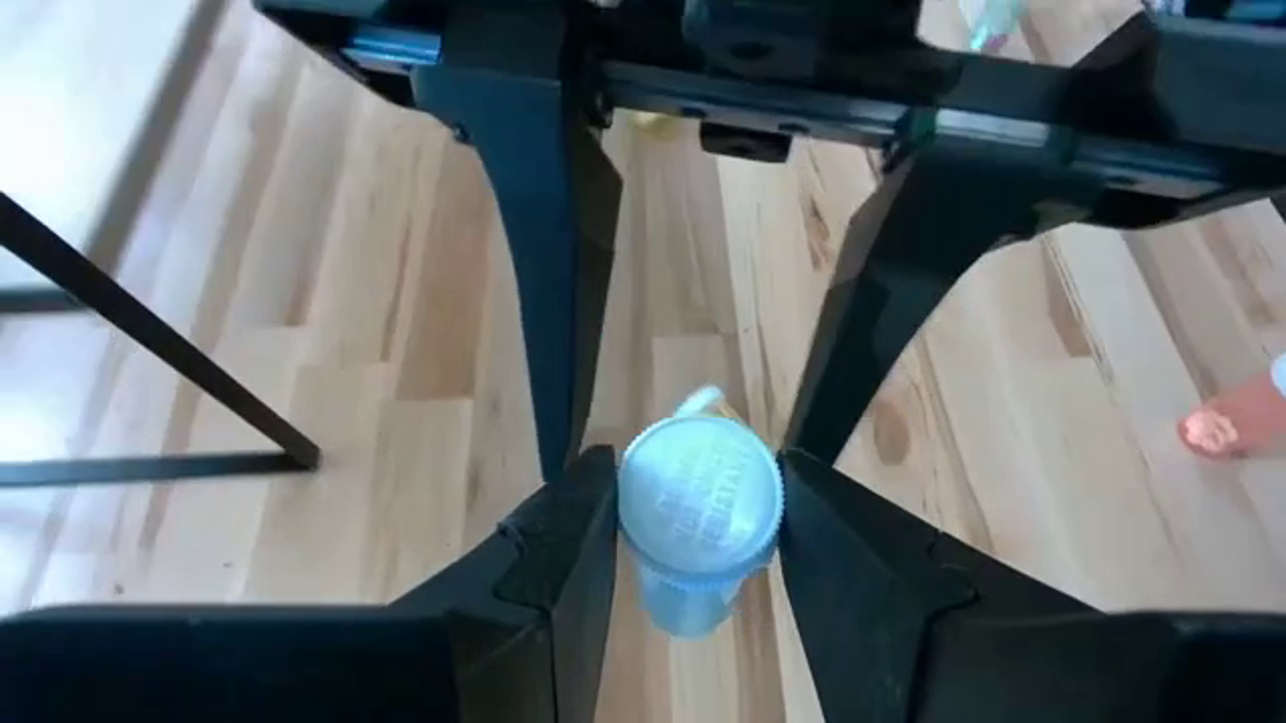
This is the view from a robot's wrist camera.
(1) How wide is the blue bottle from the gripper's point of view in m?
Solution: 0.025 meters
